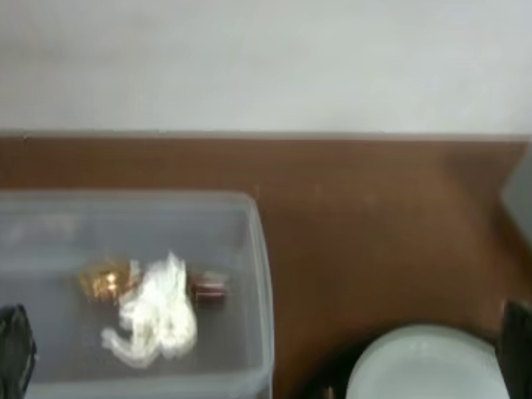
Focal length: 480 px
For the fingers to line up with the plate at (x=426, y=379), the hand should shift 15 centimetres right.
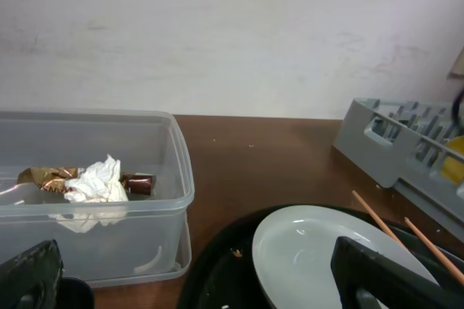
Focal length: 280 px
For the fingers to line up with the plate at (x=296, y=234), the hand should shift 12 centimetres right.
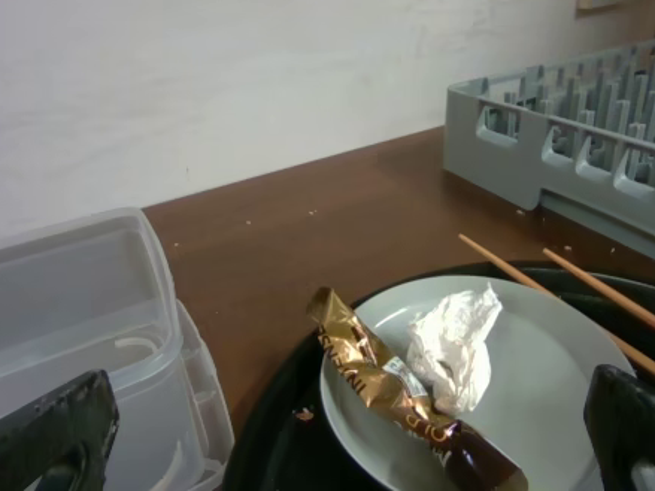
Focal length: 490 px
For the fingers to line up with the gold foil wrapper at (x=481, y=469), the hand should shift 6 centimetres right.
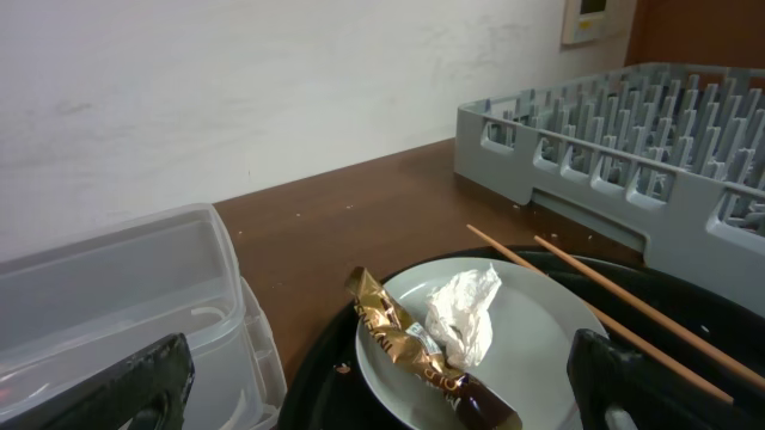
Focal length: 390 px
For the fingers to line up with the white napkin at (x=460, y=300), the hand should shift 6 centimetres right.
